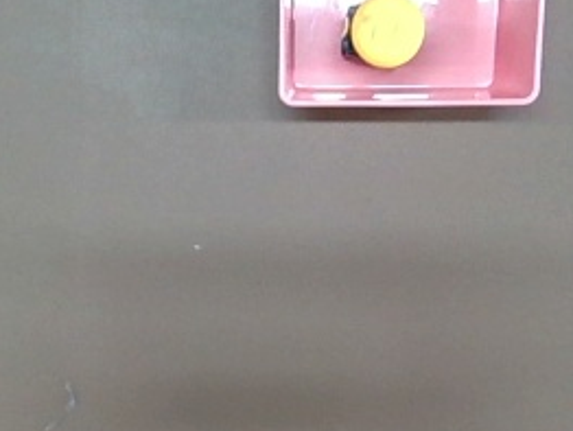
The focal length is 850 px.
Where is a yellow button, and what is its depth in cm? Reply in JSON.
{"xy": [386, 27], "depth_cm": 44.9}
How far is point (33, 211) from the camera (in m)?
0.560
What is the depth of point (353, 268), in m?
0.566
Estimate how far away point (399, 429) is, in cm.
59.4
